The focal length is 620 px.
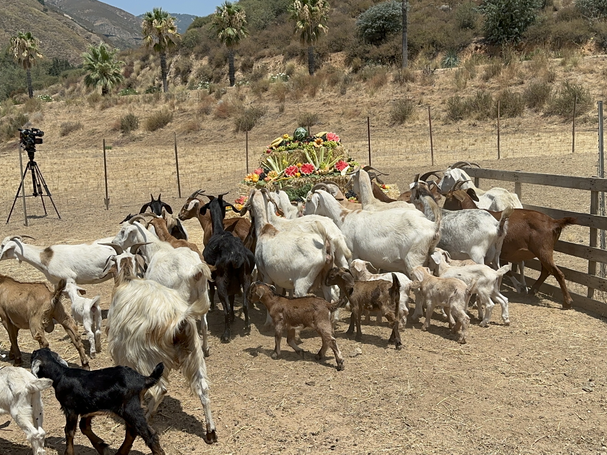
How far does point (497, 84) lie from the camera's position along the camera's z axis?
28.2m

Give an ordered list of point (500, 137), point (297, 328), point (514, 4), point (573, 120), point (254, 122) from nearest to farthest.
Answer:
point (297, 328) → point (573, 120) → point (500, 137) → point (254, 122) → point (514, 4)

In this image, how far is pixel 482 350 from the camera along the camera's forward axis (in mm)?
6543

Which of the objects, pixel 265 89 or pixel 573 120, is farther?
pixel 265 89

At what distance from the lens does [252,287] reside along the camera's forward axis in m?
6.60

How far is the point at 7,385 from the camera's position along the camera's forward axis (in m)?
4.56

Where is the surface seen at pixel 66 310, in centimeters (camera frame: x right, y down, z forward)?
(-301, 105, 789)

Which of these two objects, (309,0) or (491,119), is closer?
(491,119)

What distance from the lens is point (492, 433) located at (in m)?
4.92

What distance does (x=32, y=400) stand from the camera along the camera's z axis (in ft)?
15.0

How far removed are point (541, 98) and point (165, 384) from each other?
2411 cm

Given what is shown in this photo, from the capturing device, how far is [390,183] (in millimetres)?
16588

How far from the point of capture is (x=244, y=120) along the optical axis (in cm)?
3074

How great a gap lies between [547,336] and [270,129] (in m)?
24.4

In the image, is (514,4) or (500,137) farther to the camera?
(514,4)

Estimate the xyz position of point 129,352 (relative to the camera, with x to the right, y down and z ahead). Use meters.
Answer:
(-1.40, 1.01, 5.00)

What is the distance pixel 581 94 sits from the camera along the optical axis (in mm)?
24085

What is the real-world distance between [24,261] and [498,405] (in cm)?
714

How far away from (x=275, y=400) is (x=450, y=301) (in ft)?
7.66

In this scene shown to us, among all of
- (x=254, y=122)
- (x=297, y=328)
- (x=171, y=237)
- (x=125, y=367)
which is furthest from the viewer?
(x=254, y=122)

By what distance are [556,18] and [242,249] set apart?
1540 inches

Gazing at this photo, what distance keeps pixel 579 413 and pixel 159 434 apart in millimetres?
3528

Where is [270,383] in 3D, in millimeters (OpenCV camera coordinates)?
(-316, 1514, 5983)
